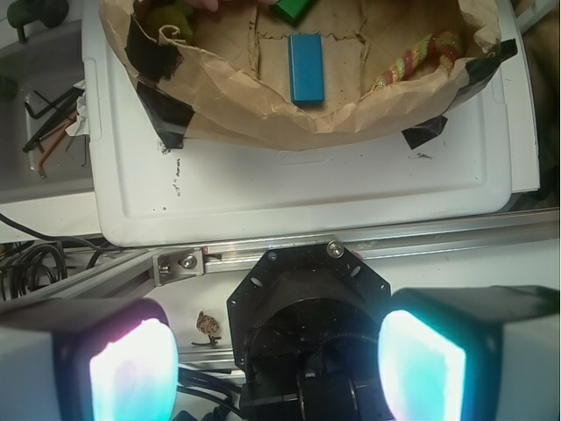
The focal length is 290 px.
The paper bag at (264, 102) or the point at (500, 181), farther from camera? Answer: the point at (500, 181)
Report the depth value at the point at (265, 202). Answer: 29.1 cm
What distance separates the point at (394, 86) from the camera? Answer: 15.5 cm
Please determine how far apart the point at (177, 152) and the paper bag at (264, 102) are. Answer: 16.6 cm
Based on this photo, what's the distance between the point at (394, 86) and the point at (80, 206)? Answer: 31.8 cm
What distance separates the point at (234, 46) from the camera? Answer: 28.6 cm
